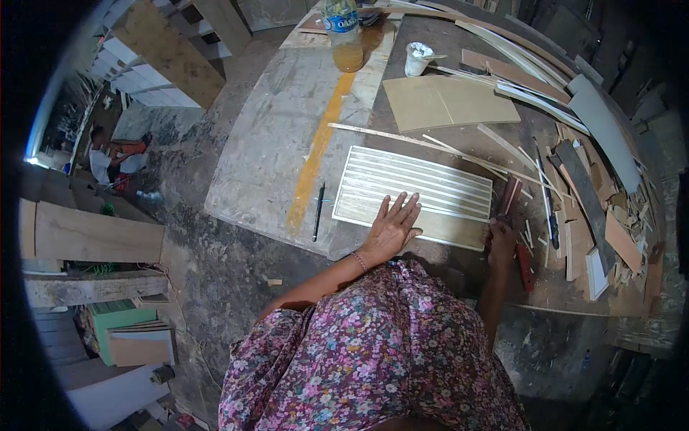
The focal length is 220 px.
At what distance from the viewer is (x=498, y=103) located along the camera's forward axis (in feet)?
1.499

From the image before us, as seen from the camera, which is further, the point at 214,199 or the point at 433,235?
the point at 214,199

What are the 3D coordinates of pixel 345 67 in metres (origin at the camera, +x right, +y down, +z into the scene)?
(-0.036, -0.481, 0.559)

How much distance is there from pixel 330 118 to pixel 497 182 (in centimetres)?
46.2

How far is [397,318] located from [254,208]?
0.465m

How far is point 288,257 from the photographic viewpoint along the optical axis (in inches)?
55.19

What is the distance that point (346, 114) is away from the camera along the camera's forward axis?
1.807 feet

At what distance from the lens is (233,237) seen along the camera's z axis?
4.789ft

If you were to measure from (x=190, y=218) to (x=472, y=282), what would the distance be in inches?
81.21

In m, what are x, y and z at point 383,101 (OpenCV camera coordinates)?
(0.068, -0.307, 0.494)

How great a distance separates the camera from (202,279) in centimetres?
149.2

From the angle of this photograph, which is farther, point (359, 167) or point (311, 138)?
point (311, 138)

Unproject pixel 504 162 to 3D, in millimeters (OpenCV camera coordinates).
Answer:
(370, -151, 447)

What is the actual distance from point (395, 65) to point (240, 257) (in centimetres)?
151.2

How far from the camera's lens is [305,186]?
0.537m

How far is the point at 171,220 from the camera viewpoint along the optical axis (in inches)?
62.85

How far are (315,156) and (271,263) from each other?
107.9 cm

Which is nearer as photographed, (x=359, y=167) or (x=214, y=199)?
(x=359, y=167)

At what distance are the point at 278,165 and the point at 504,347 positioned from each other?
1769mm

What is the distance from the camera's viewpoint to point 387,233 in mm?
399

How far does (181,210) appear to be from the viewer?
1564mm
